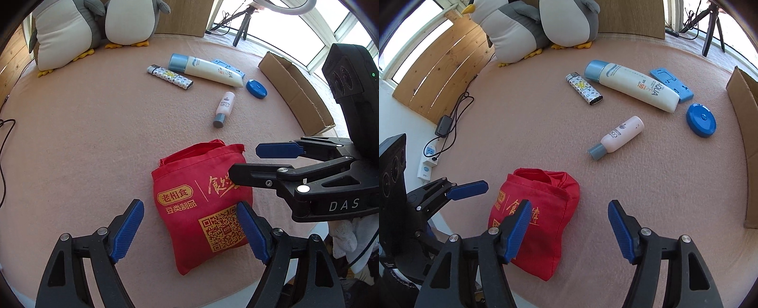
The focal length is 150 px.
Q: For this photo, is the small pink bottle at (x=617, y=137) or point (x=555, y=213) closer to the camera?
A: Point (x=555, y=213).
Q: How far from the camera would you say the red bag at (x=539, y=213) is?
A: 130 mm.
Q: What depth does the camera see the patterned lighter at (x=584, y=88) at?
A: 195 mm.
